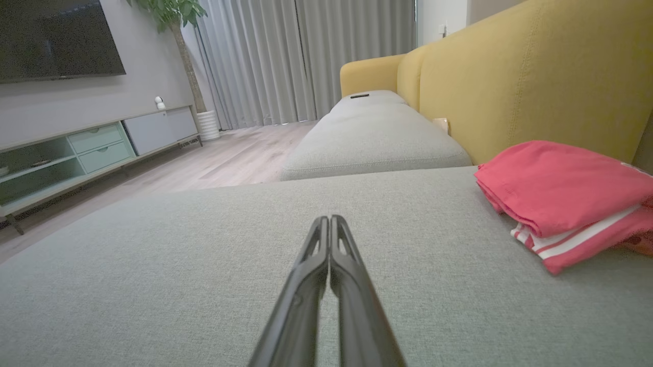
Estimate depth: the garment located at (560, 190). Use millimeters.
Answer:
240 mm
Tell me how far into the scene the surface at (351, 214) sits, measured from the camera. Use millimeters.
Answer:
338 mm
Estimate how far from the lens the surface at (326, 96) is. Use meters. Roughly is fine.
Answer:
3.71 m
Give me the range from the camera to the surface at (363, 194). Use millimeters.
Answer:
388 mm
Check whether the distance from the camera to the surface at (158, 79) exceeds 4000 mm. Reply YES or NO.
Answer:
NO
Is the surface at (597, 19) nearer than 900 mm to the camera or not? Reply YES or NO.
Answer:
YES
